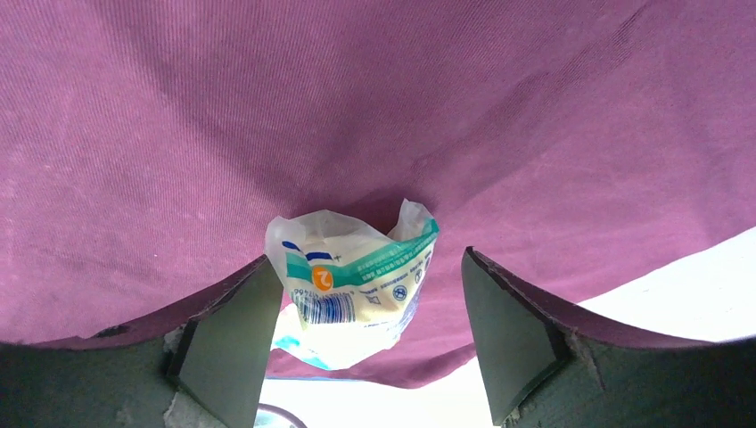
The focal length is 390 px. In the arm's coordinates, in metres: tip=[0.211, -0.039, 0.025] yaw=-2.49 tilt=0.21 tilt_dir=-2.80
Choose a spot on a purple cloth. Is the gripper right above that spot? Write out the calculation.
Purple cloth: at (206, 116)
Spot straight below the gripper: (371, 258)
Gap right in the image ≈ -0.042 m
Gap up in the image ≈ 0.062 m
Image right, in the arm's axes = (cos(yaw), sin(yaw)) = (cos(-2.49), sin(-2.49)) = (-0.795, -0.606)
Image up, in the arm's axes = (-sin(yaw), cos(yaw)) = (0.606, -0.795)
Move = gap right · image right + gap up · image up = -0.042 · (-0.795, -0.606) + 0.062 · (0.606, -0.795) = (0.071, -0.024) m
New position = tip + move = (0.211, -0.039) + (0.071, -0.024) = (0.282, -0.063) m
Length of the move = √(0.071² + (-0.024)²) = 0.075 m
Lined up (within 0.02 m)? 0.075 ≥ 0.02, so no
